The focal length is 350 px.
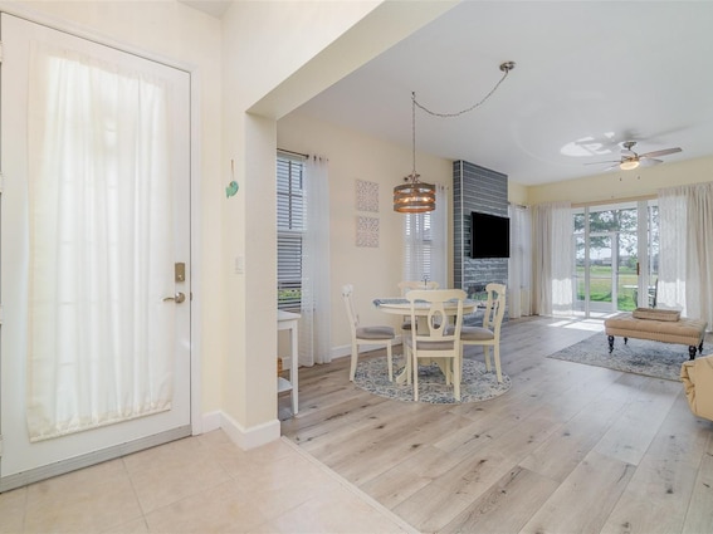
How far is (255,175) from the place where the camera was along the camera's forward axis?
7.34 feet

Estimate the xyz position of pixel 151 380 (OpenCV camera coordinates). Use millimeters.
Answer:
(-1276, 704, 2180)

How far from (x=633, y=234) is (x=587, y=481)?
6.74 m

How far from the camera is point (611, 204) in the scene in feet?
22.7

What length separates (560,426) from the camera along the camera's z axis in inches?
97.6

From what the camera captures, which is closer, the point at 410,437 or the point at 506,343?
the point at 410,437

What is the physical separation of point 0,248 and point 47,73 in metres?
0.96

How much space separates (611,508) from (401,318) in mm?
3451

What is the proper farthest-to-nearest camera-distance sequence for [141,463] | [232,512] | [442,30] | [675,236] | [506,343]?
[675,236]
[506,343]
[442,30]
[141,463]
[232,512]

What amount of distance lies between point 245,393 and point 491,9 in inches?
120

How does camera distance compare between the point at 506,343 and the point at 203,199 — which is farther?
the point at 506,343

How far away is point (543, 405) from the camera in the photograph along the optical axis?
285 cm

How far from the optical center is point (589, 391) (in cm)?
316

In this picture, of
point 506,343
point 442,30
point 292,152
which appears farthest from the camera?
point 506,343

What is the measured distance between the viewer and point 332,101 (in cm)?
381

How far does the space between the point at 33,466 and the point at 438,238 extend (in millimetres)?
5032

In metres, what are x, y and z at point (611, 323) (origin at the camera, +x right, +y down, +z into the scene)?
(3.21, 0.71, 4.36)

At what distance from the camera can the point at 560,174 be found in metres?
6.91

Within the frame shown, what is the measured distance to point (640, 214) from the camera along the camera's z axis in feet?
21.6

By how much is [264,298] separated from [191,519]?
118cm

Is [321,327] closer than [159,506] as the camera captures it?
No

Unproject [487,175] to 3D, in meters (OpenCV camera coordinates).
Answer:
(2.43, -1.71, 6.45)

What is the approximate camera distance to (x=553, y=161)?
19.7ft
